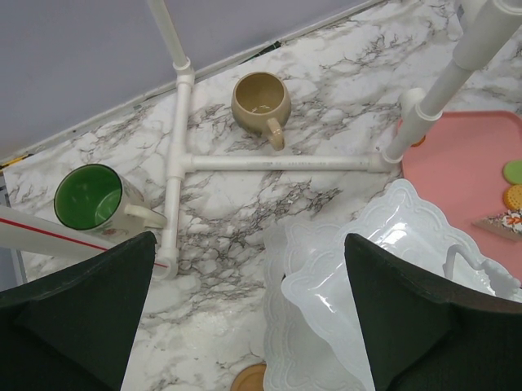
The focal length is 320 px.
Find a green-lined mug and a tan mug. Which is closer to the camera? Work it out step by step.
Green-lined mug: pixel (96, 203), depth ≈ 51.5 cm
Tan mug: pixel (262, 106), depth ≈ 57.1 cm
Comparison: 51.5 < 57.1
Answer: green-lined mug
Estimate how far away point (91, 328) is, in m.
0.10
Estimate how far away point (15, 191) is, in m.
0.59
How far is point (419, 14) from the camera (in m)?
0.66
